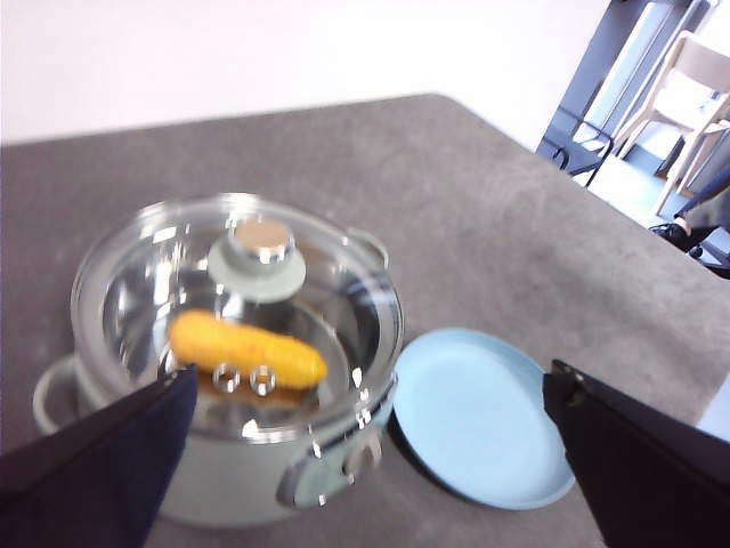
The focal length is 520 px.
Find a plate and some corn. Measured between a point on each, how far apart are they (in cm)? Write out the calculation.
Plate: at (475, 422), depth ≈ 52.7 cm
Corn: at (207, 341), depth ≈ 41.1 cm
Gap in the image plane ≈ 25.4 cm
Depth gap = 52.7 − 41.1 = 11.6 cm
Total distance = √(gap in the image plane² + depth gap²) = √(25.4² + 11.6²) = 27.9 cm
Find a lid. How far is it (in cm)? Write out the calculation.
Location: (249, 259)
Edges: (78, 273), (393, 357)
Span in the image = √((393 − 78)² + (357 − 273)²) = 326 px
Physical span ≈ 24.0 cm
Depth = focal length × physical span ÷ span in the image = 520 × 24.0 ÷ 326 = 38.3 cm
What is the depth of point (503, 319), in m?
0.67
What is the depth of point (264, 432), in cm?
32.2
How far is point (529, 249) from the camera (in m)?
0.81
